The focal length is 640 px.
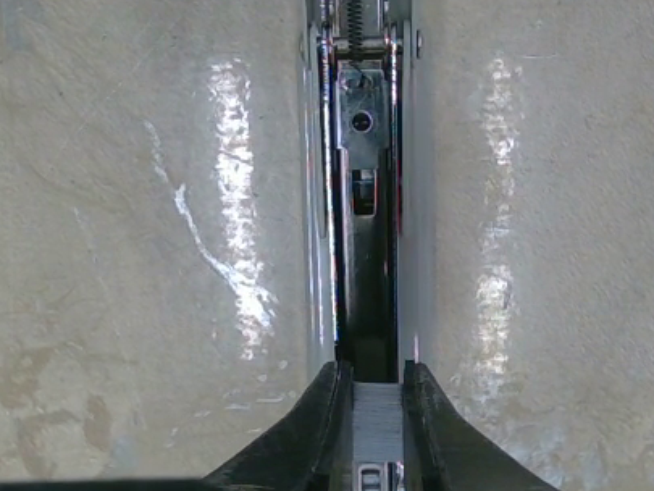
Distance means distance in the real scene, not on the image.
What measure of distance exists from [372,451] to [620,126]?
10.2 cm

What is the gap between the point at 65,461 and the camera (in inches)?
7.99

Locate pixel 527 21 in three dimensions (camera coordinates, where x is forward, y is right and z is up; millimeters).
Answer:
(154, 49, 54)

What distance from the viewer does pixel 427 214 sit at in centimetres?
16.9

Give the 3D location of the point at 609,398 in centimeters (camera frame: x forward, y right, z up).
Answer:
(17.9, 8.4, -4.5)

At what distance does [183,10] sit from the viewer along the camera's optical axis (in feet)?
0.53

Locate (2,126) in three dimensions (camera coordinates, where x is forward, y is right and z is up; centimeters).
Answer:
(17.5, -8.4, 3.0)

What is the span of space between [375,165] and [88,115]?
0.08 m

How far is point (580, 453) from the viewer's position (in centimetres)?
18.5

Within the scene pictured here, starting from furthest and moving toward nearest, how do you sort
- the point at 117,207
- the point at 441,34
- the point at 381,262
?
1. the point at 117,207
2. the point at 441,34
3. the point at 381,262

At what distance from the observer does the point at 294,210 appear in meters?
0.17

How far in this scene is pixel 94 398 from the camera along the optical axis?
0.641 ft

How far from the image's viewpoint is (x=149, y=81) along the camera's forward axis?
6.61 inches

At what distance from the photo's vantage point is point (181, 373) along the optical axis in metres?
0.19

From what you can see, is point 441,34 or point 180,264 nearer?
point 441,34

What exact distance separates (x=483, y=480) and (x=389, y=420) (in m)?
0.07

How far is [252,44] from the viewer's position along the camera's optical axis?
0.534ft

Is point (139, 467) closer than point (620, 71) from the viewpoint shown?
No

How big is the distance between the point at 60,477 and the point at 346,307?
12.5 centimetres

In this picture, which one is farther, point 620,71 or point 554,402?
point 554,402

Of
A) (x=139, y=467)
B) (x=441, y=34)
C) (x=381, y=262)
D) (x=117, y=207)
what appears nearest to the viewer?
(x=381, y=262)

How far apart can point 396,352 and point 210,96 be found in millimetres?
80

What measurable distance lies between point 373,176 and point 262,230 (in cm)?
5.2
